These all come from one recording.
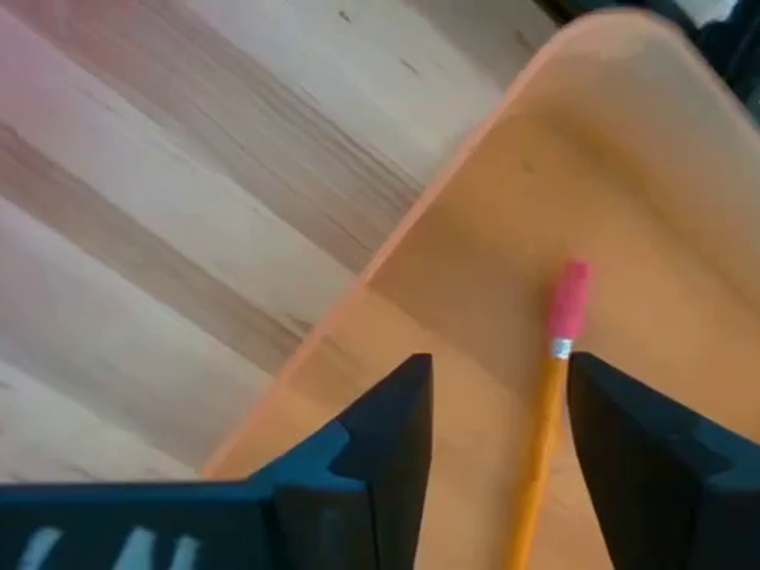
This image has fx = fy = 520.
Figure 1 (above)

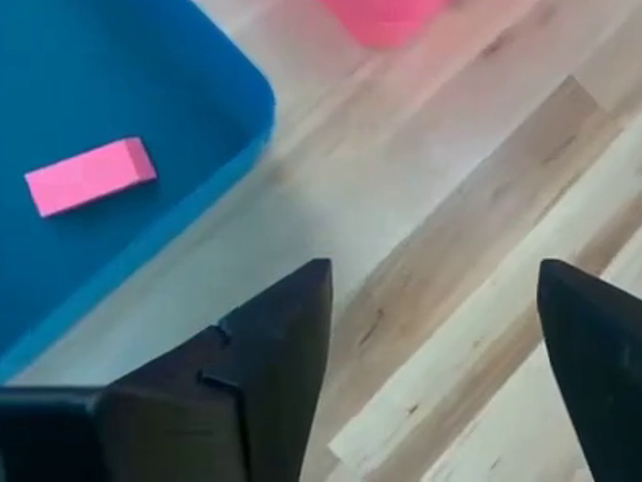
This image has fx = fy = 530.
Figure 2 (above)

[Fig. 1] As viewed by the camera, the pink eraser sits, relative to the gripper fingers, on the right.
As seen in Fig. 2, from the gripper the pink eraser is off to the left.
